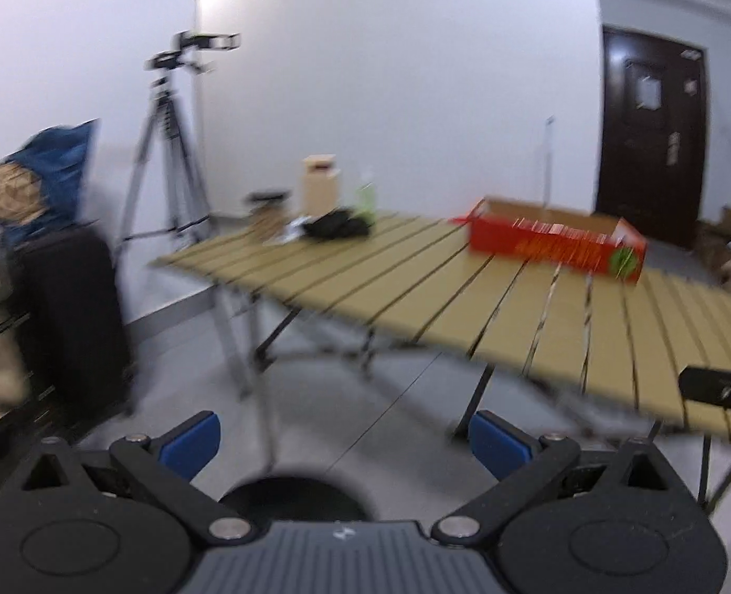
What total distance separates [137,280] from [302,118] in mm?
1586

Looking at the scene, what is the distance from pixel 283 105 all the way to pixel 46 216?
1.958m

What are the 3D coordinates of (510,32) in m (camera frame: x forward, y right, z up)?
(1.498, 0.722, 1.296)

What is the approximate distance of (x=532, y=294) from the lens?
20.46 inches

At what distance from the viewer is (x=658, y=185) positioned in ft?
9.720

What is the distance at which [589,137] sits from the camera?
4.919 ft

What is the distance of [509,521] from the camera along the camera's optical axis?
2.39 inches

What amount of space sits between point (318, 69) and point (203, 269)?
207.4cm

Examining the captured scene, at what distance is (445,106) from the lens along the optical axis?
1837 mm

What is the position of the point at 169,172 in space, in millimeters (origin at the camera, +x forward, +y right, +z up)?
(1031, -582, 382)

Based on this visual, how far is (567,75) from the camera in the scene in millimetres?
1444

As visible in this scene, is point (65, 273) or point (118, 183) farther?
point (118, 183)

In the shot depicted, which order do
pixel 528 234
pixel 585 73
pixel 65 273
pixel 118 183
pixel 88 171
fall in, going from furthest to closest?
pixel 585 73 → pixel 118 183 → pixel 88 171 → pixel 65 273 → pixel 528 234

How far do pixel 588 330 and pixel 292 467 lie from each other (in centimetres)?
70.3

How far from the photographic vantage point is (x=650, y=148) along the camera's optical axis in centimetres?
289.5

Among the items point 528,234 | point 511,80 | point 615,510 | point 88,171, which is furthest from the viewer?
point 511,80

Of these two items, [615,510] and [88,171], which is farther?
[88,171]

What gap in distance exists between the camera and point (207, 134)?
2.919 m

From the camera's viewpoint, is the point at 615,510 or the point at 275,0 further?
the point at 275,0

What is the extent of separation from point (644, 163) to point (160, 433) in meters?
4.269

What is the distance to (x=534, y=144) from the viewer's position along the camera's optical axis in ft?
5.461

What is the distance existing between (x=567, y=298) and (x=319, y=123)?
2174 mm

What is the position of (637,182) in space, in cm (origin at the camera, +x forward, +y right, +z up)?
(309.9, 271.3, 116.6)
